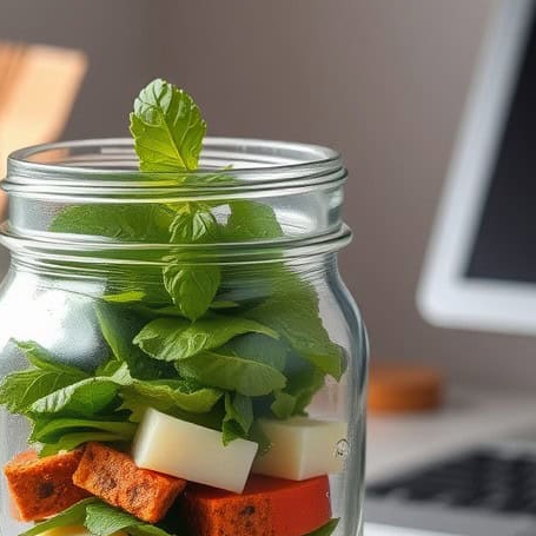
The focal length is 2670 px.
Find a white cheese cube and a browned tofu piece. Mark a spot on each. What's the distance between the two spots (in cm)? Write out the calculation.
White cheese cube: at (192, 451), depth ~ 56.2 cm
Browned tofu piece: at (126, 482), depth ~ 56.3 cm
Difference in the image plane ~ 1.5 cm
Depth difference = 56.3 - 56.2 = 0.1 cm
Distance = sqrt(difference in the image plane**2 + depth difference**2) = sqrt(1.5**2 + 0.1**2) = 1.5 cm
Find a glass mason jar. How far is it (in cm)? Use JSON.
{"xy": [171, 520], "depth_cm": 57.4}
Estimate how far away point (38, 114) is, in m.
1.048
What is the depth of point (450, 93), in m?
1.281
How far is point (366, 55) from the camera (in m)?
1.301
